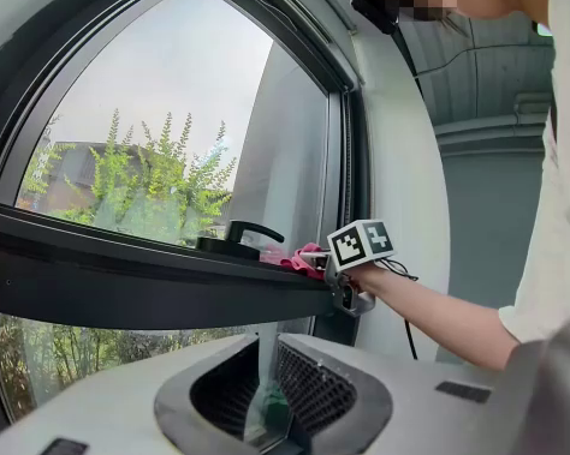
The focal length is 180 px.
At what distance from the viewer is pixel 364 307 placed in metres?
0.30

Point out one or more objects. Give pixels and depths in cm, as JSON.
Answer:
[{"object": "cloth", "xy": [304, 267], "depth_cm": 38.7}]

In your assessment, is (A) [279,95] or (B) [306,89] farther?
(B) [306,89]

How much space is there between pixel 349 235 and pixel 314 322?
37.4 cm

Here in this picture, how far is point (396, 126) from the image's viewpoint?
559 millimetres

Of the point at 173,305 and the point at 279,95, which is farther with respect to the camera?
the point at 279,95

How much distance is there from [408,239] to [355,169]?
10.70 inches

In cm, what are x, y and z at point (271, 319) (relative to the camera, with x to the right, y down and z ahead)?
(-2.2, 16.1, 29.1)

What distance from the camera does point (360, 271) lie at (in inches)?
11.23

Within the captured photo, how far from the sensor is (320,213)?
588 millimetres

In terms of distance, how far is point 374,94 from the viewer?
0.64 metres

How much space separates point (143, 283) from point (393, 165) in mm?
683

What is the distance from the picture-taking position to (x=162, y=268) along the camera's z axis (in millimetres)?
168

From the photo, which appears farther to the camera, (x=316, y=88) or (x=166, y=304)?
(x=316, y=88)

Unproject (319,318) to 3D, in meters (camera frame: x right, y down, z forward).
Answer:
(0.111, 0.281, 0.520)

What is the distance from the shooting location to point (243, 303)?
248mm

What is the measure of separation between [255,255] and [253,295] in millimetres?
72

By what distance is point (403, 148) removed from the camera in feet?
1.73
